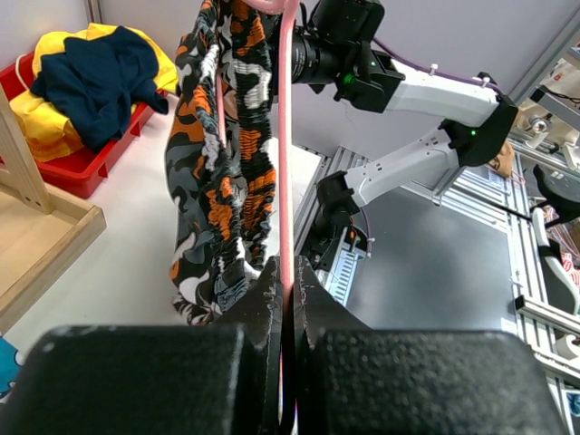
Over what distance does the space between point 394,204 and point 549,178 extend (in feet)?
2.740

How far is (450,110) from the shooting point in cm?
50.3

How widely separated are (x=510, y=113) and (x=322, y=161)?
46.5 cm

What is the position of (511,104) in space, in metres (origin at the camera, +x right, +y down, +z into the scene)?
(0.318, -0.157, 0.507)

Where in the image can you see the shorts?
(213, 181)

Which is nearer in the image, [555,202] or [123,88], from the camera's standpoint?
[123,88]

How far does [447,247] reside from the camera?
2.628ft

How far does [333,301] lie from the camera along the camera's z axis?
0.302 ft

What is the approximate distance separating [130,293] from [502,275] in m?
0.771

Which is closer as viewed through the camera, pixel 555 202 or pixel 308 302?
pixel 308 302

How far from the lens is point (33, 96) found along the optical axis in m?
0.713

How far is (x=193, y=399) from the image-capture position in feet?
0.097

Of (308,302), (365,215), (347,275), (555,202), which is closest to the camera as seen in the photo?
(308,302)

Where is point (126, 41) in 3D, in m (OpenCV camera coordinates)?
(-0.377, -0.392, 0.803)

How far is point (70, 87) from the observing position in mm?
679

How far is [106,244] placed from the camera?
61.7 centimetres

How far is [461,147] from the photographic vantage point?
0.583 m

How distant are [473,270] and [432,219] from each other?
148mm
